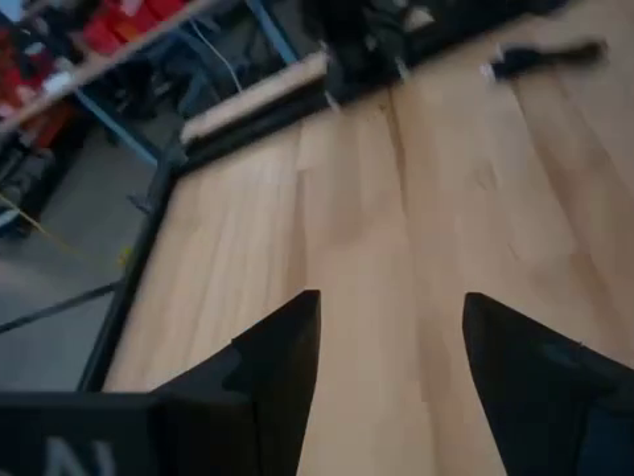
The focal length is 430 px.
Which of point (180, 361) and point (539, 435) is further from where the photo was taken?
point (180, 361)

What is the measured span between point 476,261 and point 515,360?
11.50 inches

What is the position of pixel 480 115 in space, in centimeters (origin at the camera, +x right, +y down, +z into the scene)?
(18.0, -13.5, 45.7)

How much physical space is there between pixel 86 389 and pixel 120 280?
15.9 centimetres

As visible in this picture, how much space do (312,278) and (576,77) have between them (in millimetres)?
342

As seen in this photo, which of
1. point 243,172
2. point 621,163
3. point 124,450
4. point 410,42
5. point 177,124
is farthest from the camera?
point 177,124

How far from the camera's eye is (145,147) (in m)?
3.320

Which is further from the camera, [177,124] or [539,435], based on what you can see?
[177,124]

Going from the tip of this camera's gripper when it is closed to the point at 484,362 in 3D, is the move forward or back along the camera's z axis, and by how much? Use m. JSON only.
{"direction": "back", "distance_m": 0.018}

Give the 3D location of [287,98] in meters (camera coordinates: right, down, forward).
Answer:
(-0.047, -0.227, 0.706)

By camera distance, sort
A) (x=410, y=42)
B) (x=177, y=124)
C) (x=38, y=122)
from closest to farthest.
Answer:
(x=410, y=42) → (x=177, y=124) → (x=38, y=122)

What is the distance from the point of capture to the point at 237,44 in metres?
3.787

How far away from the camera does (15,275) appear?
3660 millimetres

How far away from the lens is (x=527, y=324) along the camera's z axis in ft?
0.269

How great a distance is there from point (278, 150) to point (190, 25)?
314.9cm

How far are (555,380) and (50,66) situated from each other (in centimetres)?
323.7

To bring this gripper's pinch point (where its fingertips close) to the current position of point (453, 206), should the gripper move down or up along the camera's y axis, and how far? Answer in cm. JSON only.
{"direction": "up", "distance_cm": 5.0}

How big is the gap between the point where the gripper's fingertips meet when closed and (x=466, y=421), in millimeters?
218

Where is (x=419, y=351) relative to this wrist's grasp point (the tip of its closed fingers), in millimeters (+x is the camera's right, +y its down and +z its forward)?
(60, 69, 223)

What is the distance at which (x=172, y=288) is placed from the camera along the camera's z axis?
1.879ft

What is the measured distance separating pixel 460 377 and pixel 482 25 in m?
0.466

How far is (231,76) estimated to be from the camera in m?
3.569

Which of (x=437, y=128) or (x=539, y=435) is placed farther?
(x=437, y=128)

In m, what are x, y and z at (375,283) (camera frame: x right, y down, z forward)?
(0.055, 0.042, 0.395)

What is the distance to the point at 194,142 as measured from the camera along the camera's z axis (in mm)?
789

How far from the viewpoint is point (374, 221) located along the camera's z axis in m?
0.446

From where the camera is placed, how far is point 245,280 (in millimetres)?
503
